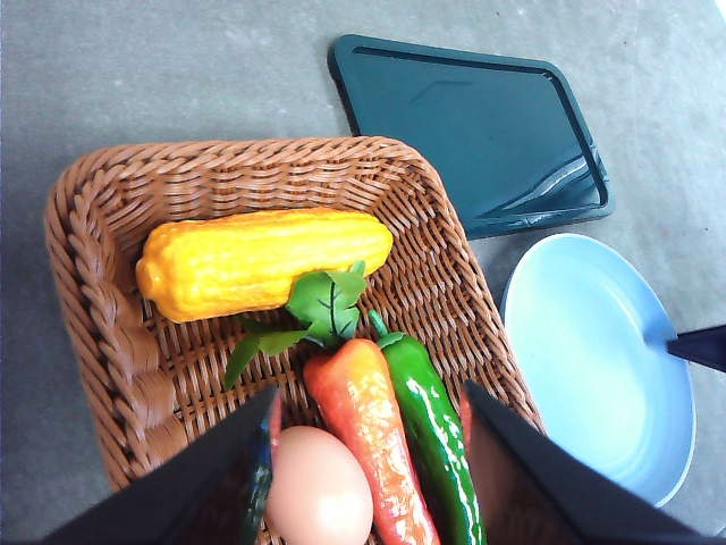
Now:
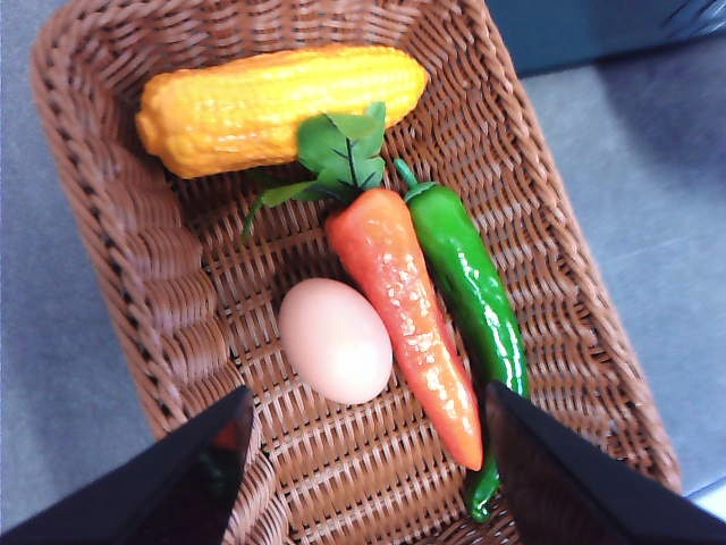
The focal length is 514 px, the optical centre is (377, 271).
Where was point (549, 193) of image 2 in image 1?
[501, 348]
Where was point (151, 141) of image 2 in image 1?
[154, 286]
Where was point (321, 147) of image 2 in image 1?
[308, 297]
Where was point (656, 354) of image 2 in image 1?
hidden
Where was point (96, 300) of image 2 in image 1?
[48, 449]
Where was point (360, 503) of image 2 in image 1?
out of view
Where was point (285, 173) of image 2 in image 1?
[262, 316]
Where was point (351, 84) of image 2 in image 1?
[340, 245]
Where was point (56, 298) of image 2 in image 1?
[1, 446]
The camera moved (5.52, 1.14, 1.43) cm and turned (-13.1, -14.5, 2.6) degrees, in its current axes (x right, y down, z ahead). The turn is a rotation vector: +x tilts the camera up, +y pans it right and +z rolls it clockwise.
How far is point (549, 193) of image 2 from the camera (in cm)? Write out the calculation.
Same point in image 1: (501, 348)
Lens distortion: small
Corrected for the turn = (501, 348) rotated by (13.1, 14.5, -2.6) degrees = (651, 222)
Parallax in x = 651 - 549 = 102 px
Pixels from centre = 651 - 377 = 274 px
Depth = (focal length * move right - pixels from centre * move ahead) / parallax = (514 * 5.52 - 274 * 1.43) / 102 = (2837.28 - 391.82) / 102 = 2445.46 / 102 = 24.0 cm
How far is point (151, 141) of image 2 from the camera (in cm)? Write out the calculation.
Same point in image 1: (154, 286)
Lens distortion: small
Corrected for the turn = (154, 286) rotated by (13.1, 14.5, -2.6) degrees = (292, 177)
Parallax in x = 292 - 151 = 141 px
Pixels from centre = 292 - 377 = -85 px
Depth = (focal length * move right - pixels from centre * move ahead) / parallax = (514 * 5.52 - (-85) * 1.43) / 141 = (2837.28 - (-121.55)) / 141 = 2958.83 / 141 = 21.0 cm
